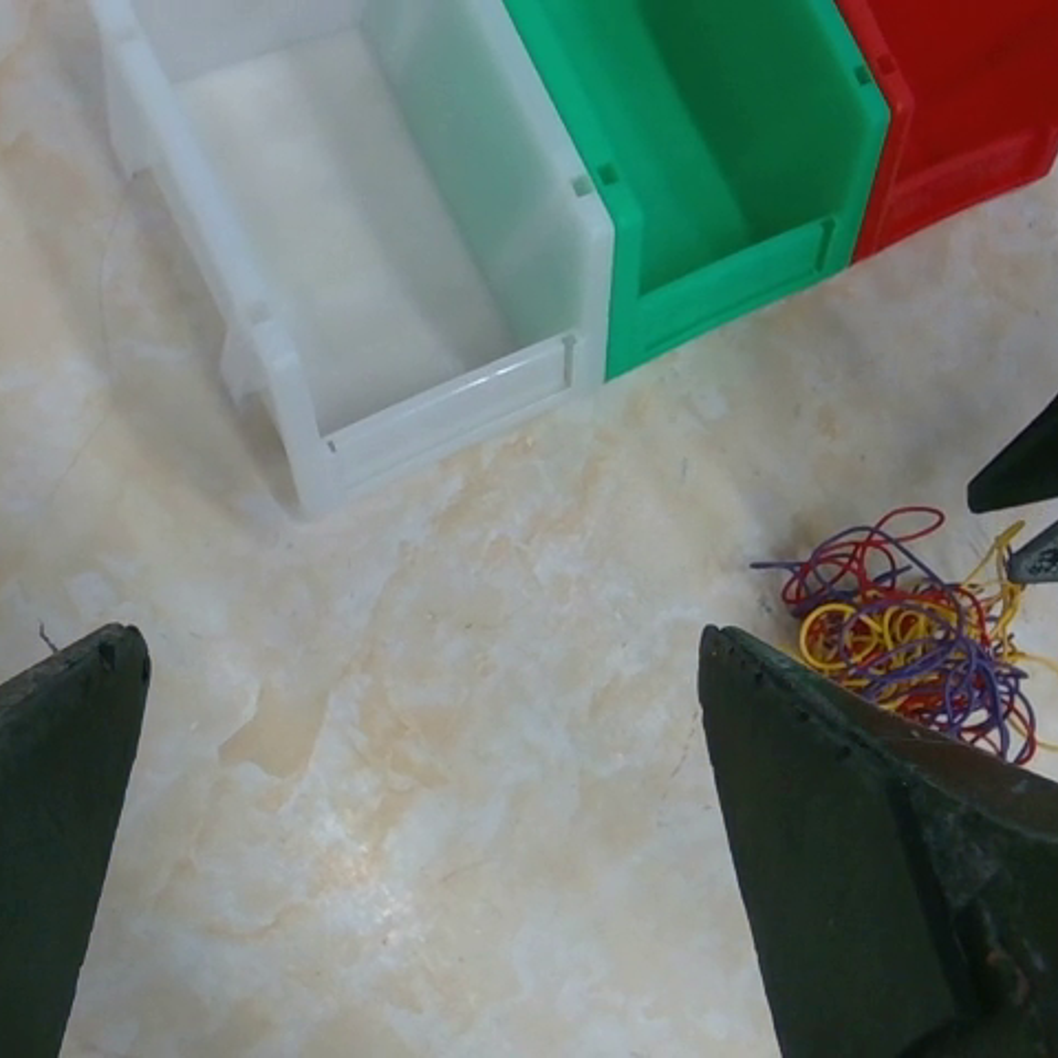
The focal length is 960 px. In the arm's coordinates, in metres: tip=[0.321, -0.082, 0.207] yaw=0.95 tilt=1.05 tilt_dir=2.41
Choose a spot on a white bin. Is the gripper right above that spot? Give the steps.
White bin: pixel (342, 126)
Spot straight below the gripper: (317, 674)
Gap right in the image ≈ 0.005 m
Gap up in the image ≈ 0.208 m
Image right, in the arm's axes = (cos(yaw), sin(yaw)) = (cos(0.95), sin(0.95)) = (0.582, 0.813)
Image up, in the arm's axes = (-sin(yaw), cos(yaw)) = (-0.813, 0.582)
Move = gap right × image right + gap up × image up = 0.005 × (0.582, 0.813) + 0.208 × (-0.813, 0.582) = (-0.166, 0.125) m
Goal = tip + move = (0.321, -0.082) + (-0.166, 0.125) = (0.155, 0.043) m
Distance to move = √((-0.166)² + 0.125²) = 0.208 m
Lined up (within 0.02 m)? 0.208 ≥ 0.02, so no
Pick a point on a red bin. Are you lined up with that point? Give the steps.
Red bin: pixel (984, 65)
Spot straight below the gripper: (317, 674)
Gap right in the image ≈ 0.279 m
Gap up in the image ≈ 0.258 m
Image right, in the arm's axes = (cos(yaw), sin(yaw)) = (cos(0.95), sin(0.95)) = (0.582, 0.813)
Image up, in the arm's axes = (-sin(yaw), cos(yaw)) = (-0.813, 0.582)
Move = gap right × image right + gap up × image up = 0.279 × (0.582, 0.813) + 0.258 × (-0.813, 0.582) = (-0.047, 0.377) m
Goal = tip + move = (0.321, -0.082) + (-0.047, 0.377) = (0.274, 0.295) m
Distance to move = √((-0.047)² + 0.377²) = 0.380 m
Lined up (within 0.02 m)? 0.380 ≥ 0.02, so no
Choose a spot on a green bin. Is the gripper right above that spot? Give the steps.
Green bin: pixel (717, 100)
Spot straight below the gripper: (317, 674)
Gap right in the image ≈ 0.158 m
Gap up in the image ≈ 0.232 m
Image right, in the arm's axes = (cos(yaw), sin(yaw)) = (cos(0.95), sin(0.95)) = (0.582, 0.813)
Image up, in the arm's axes = (-sin(yaw), cos(yaw)) = (-0.813, 0.582)
Move = gap right × image right + gap up × image up = 0.158 × (0.582, 0.813) + 0.232 × (-0.813, 0.582) = (-0.097, 0.263) m
Goal = tip + move = (0.321, -0.082) + (-0.097, 0.263) = (0.224, 0.181) m
Distance to move = √((-0.097)² + 0.263²) = 0.280 m
Lined up (within 0.02 m)? 0.280 ≥ 0.02, so no
